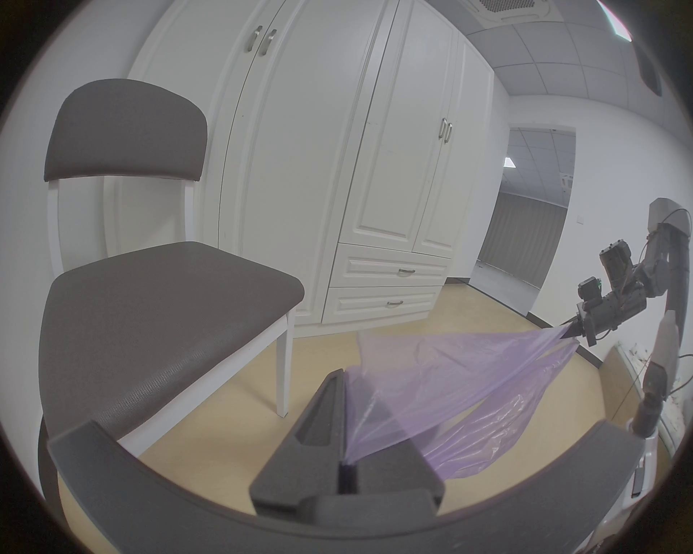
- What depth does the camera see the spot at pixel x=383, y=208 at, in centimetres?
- I'd estimate 69.9 cm.
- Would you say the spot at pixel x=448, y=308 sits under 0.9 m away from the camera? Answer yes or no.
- No
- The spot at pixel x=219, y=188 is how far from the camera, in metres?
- Maybe 0.433 m.
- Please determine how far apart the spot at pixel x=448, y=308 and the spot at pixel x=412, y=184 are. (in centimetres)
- Approximately 117.8 cm.
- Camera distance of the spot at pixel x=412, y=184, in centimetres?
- The spot at pixel x=412, y=184 sits about 70.8 cm away.
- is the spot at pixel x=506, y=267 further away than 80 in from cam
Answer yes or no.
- Yes
